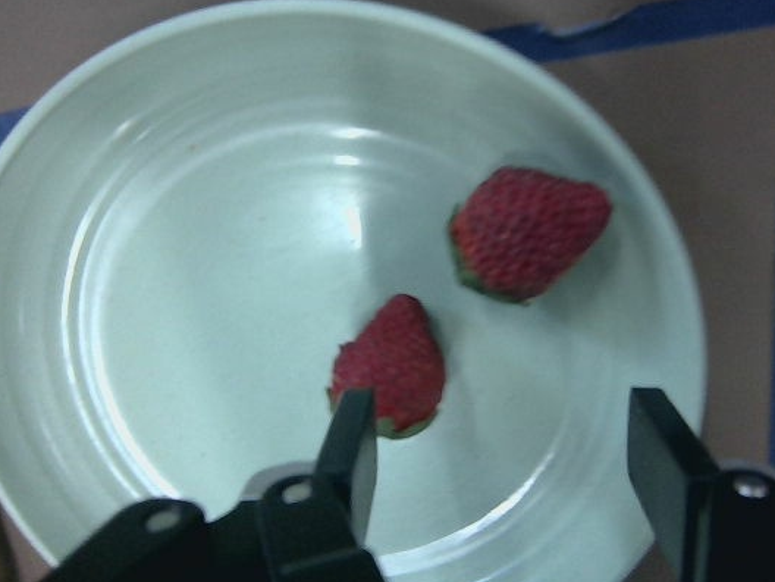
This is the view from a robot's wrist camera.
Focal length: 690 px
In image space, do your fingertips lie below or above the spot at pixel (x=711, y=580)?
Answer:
above
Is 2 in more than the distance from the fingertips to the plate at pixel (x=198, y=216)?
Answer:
no
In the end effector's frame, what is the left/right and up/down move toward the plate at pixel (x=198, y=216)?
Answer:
left 3.1 in and up 1.7 in
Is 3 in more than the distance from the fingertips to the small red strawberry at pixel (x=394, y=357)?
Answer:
yes
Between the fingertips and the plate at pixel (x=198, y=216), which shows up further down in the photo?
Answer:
the fingertips
